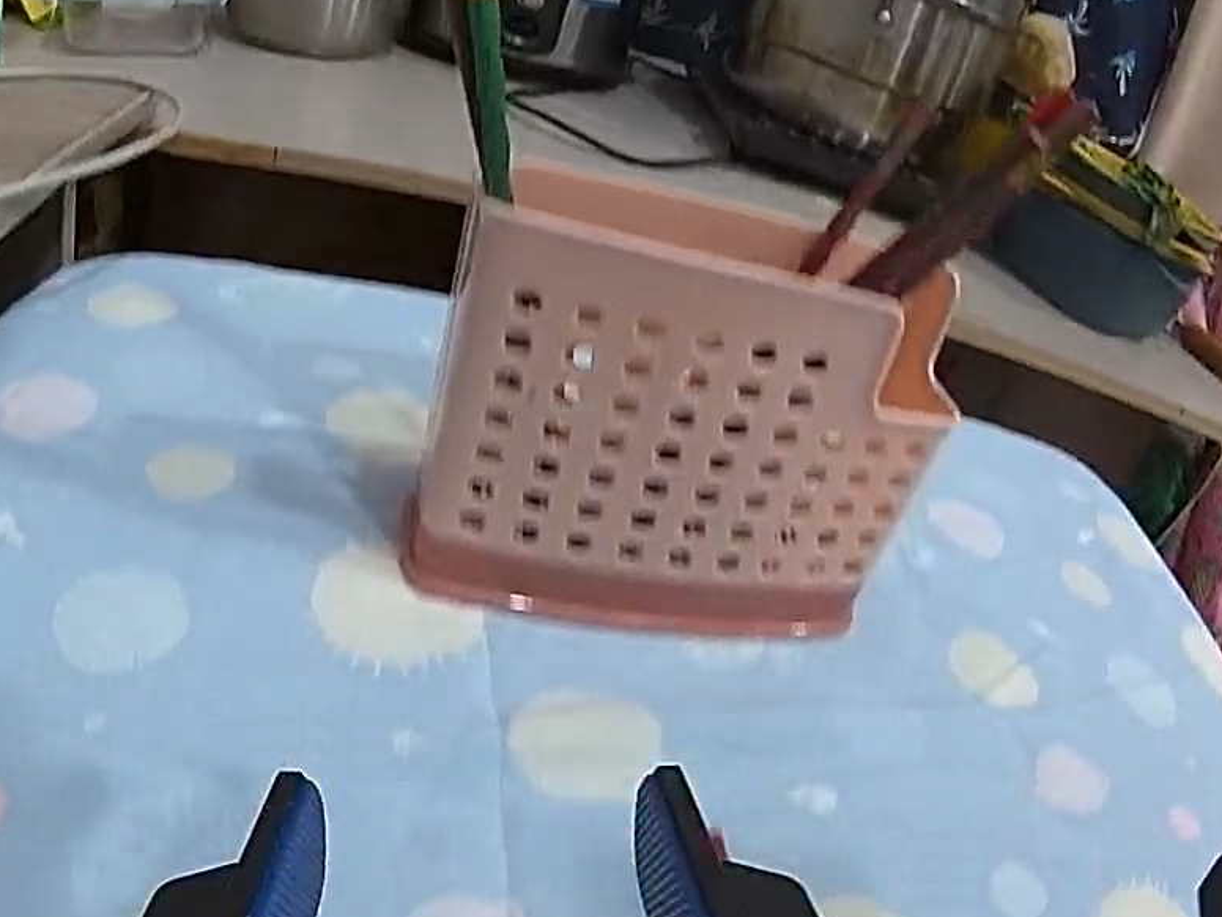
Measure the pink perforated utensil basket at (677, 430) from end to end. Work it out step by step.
Actual size ~ 16.0 cm
Endpoints: (646, 627), (736, 209)
Apparent size = sqrt((736 - 646)**2 + (627 - 209)**2) = 428 px
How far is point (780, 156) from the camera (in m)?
0.797
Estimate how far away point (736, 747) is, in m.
0.324
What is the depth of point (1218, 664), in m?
0.430
